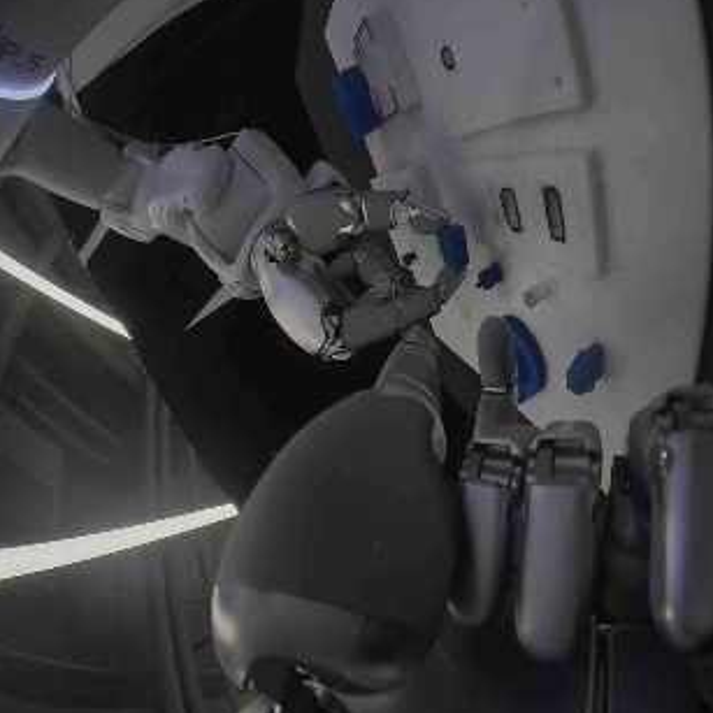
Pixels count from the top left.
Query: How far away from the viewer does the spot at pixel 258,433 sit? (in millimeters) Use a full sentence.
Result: Relative to the camera, the spot at pixel 258,433 sits at a depth of 1485 millimeters.
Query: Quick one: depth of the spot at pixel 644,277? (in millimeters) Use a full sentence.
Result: The estimated depth of the spot at pixel 644,277 from the camera is 99 millimeters.
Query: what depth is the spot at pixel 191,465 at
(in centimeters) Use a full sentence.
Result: From where the picture was taken, the spot at pixel 191,465 is about 297.2 centimeters away.
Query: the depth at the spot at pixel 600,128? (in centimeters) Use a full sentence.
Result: The distance between the lens and the spot at pixel 600,128 is 9.2 centimeters.
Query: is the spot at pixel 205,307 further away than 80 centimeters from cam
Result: Yes
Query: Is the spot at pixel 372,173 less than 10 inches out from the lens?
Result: No
